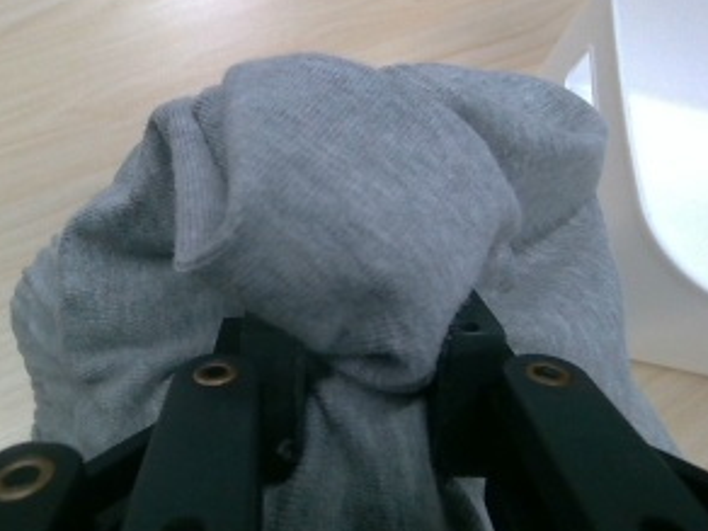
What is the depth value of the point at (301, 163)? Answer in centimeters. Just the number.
8.1
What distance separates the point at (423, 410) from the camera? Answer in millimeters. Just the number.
87
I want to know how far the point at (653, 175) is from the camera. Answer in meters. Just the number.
0.347
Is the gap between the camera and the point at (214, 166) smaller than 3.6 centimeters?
no
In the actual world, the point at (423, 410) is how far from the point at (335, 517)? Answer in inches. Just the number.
0.8
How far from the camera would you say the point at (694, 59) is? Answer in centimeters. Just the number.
35.9
